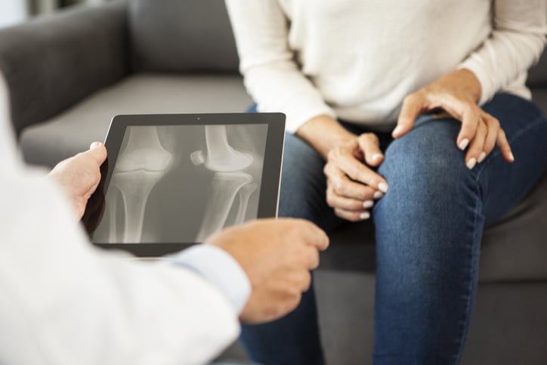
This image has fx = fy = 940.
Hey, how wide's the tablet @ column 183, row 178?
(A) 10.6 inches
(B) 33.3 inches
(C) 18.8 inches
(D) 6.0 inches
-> (D) 6.0 inches
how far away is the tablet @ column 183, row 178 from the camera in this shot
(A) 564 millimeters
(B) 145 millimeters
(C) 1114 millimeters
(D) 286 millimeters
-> (C) 1114 millimeters
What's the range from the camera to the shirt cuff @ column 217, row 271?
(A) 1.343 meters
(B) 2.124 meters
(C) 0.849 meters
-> (C) 0.849 meters
